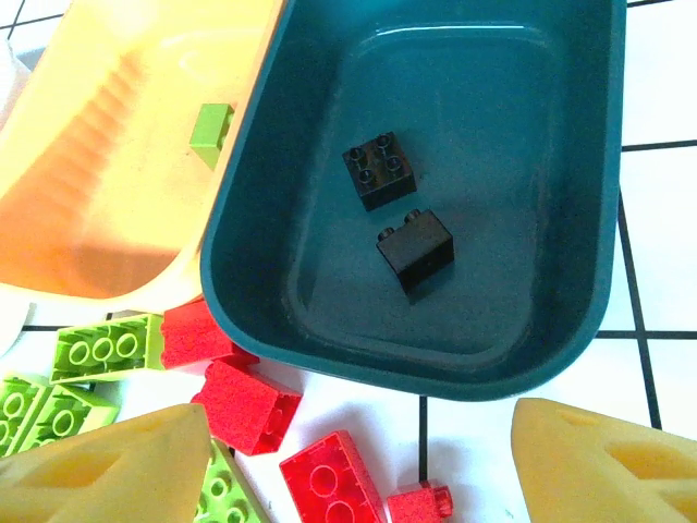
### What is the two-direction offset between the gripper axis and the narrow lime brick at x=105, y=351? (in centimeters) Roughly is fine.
left by 14 centimeters, down by 8 centimeters

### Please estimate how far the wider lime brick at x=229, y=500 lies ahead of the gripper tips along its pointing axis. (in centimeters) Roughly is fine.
7 centimeters

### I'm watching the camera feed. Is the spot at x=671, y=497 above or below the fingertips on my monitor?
below

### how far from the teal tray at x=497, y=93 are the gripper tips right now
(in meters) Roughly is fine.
0.23 meters

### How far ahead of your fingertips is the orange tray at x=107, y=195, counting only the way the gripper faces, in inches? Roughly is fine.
9 inches

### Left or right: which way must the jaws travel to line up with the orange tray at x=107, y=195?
left

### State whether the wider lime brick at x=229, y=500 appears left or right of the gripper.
left

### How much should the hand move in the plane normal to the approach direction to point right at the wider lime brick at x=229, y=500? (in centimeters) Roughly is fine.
left by 6 centimeters, down by 12 centimeters

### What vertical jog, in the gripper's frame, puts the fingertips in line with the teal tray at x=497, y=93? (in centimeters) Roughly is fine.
up by 5 centimeters

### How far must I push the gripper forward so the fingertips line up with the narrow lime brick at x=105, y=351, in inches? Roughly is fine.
5 inches

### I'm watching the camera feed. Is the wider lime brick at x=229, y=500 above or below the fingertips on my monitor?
below

